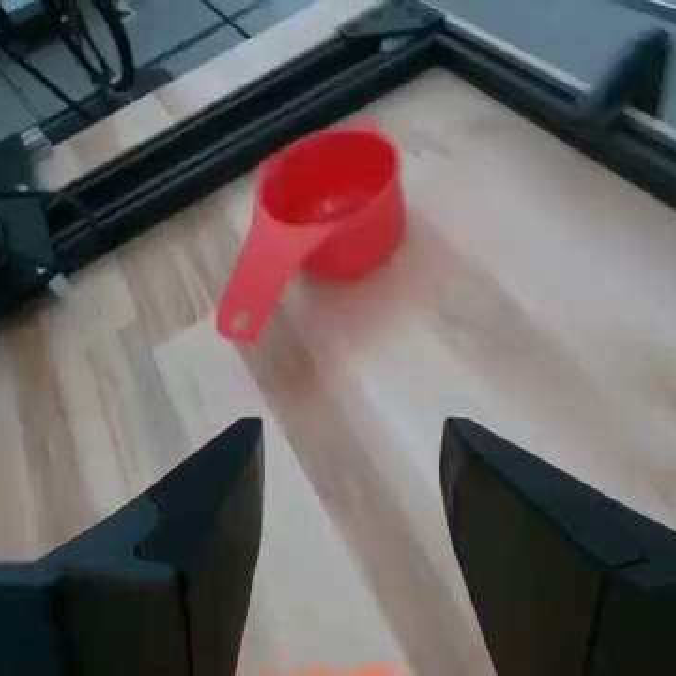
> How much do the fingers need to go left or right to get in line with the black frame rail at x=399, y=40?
Right by 0.067 m.
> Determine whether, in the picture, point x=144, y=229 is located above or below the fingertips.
Above.
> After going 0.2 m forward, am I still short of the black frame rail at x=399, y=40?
Yes.
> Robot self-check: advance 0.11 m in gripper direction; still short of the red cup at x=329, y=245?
Yes.
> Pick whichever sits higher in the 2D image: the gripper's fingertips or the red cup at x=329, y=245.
The red cup at x=329, y=245.
